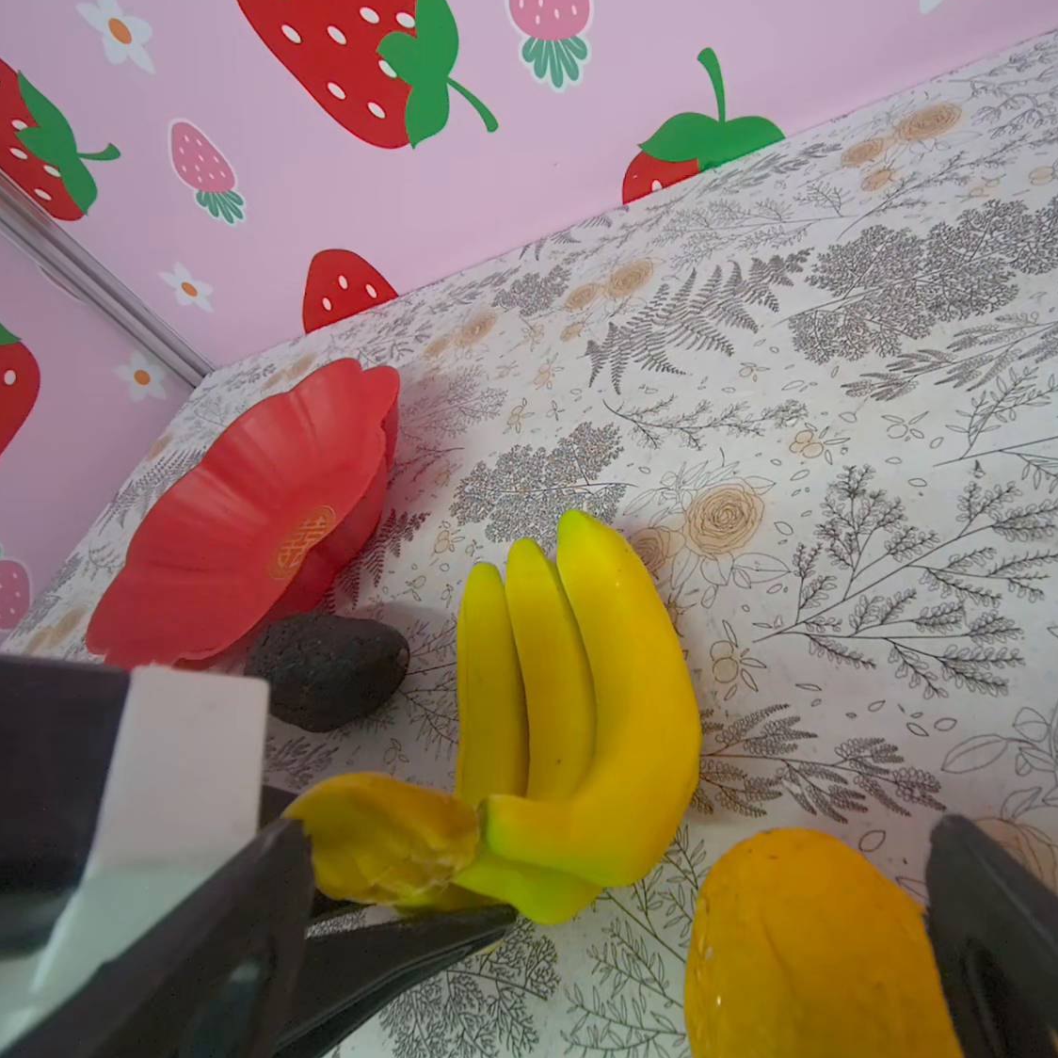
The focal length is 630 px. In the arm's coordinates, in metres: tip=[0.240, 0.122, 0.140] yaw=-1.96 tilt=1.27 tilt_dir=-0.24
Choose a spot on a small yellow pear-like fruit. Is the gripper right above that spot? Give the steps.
Small yellow pear-like fruit: pixel (803, 953)
Spot straight below the gripper: (748, 946)
Gap right in the picture ≈ 0.012 m
Gap up in the picture ≈ -0.003 m
Picture right, in the arm's axes = (cos(yaw), sin(yaw)) = (cos(-1.96), sin(-1.96)) = (-0.379, -0.925)
Picture up, in the arm's axes = (-sin(yaw), cos(yaw)) = (0.925, -0.379)
Move = gap right × picture right + gap up × picture up = 0.012 × (-0.379, -0.925) + (-0.003) × (0.925, -0.379) = (-0.007, -0.010) m
Target = tip + move = (0.240, 0.122) + (-0.007, -0.010) = (0.233, 0.112) m
Length of the move = √((-0.007)² + (-0.010)²) = 0.012 m
Lined up (within 0.02 m)? 0.012 < 0.02, so yes
